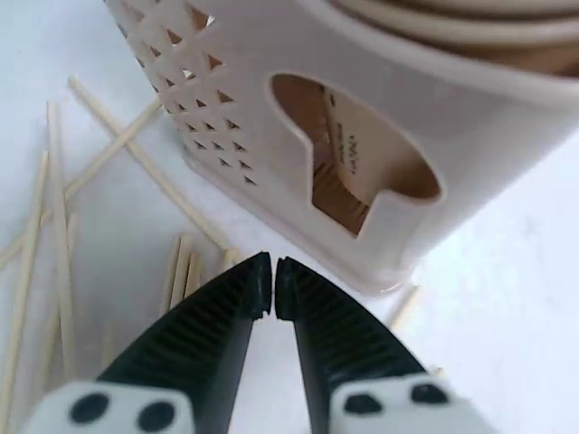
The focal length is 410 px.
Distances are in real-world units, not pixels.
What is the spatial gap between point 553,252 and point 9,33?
373 millimetres

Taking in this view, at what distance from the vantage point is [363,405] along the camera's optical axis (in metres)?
0.08

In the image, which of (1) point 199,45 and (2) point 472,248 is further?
(2) point 472,248

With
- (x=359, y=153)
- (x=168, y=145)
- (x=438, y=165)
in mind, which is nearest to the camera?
(x=438, y=165)

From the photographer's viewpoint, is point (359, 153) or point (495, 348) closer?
point (359, 153)

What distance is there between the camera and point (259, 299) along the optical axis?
0.13 metres

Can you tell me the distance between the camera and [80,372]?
19.5 cm

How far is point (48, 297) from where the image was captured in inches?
8.22

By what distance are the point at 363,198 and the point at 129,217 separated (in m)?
0.15

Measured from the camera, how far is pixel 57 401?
0.240 feet

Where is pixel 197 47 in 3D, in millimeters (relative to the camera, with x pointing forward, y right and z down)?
(116, -28, -48)

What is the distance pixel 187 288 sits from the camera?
20.6 cm

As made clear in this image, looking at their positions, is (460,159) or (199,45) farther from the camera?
(199,45)

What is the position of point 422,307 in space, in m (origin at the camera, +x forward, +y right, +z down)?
(0.207, 0.063, 0.046)

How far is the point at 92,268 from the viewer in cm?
21.4

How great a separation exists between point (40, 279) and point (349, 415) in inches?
7.85

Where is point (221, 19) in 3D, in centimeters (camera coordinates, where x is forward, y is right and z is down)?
(9.5, -1.8, -4.6)

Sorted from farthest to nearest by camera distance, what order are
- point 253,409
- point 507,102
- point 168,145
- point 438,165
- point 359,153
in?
1. point 168,145
2. point 253,409
3. point 359,153
4. point 438,165
5. point 507,102

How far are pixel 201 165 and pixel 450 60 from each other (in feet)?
0.57

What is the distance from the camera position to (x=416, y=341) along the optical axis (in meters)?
0.20

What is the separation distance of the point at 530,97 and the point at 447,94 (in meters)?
0.01

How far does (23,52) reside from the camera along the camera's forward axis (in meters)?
0.27
